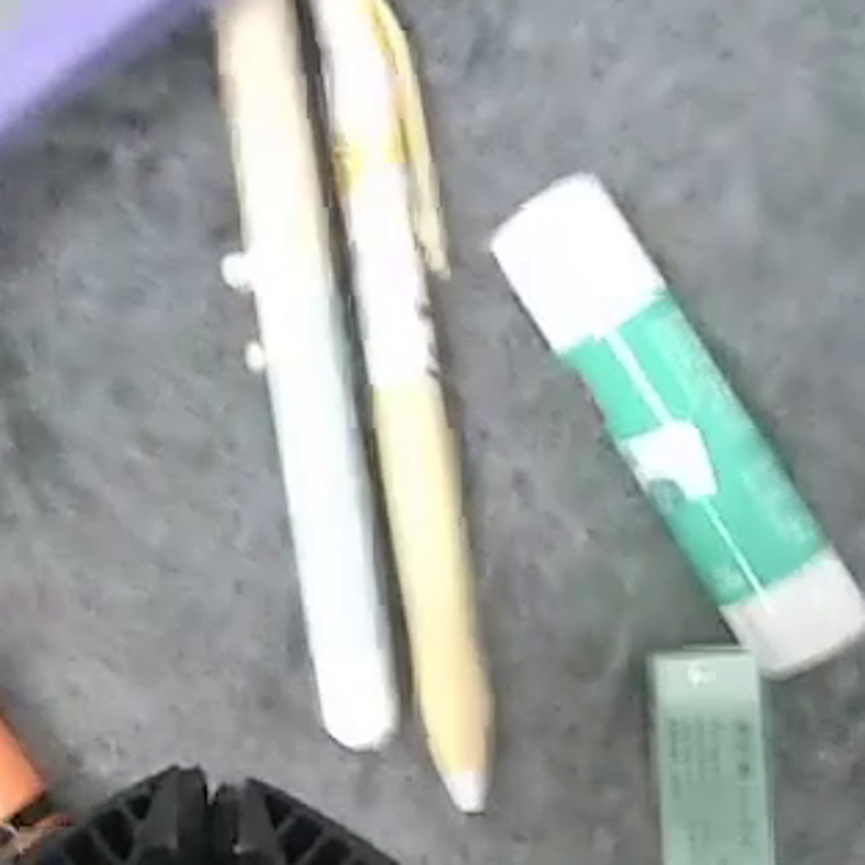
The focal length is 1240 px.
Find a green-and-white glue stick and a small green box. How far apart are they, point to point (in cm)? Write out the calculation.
Green-and-white glue stick: pixel (581, 274), depth: about 19.4 cm
Small green box: pixel (711, 758), depth: about 19.8 cm
Gap in the image plane: about 7.9 cm
Depth gap = 19.8 - 19.4 = 0.4 cm
Total distance = sqrt(gap in the image plane^2 + depth gap^2) = sqrt(7.9^2 + 0.4^2) = 7.9 cm
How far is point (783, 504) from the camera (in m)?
0.191
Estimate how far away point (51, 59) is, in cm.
17.9
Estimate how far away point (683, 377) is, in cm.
19.0
